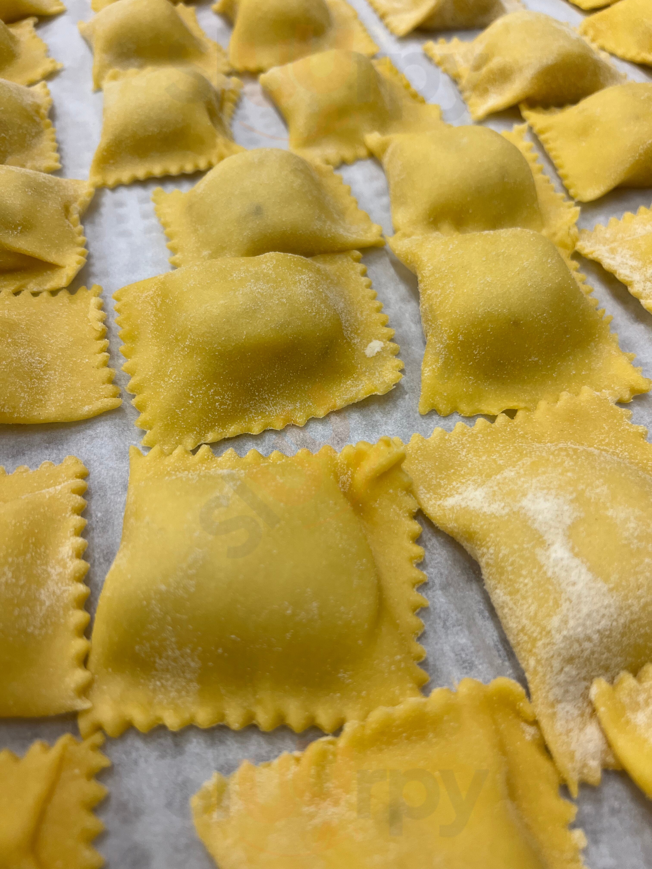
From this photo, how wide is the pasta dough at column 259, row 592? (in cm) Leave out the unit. 5.7
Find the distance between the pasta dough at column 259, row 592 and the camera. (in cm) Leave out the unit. 12.4
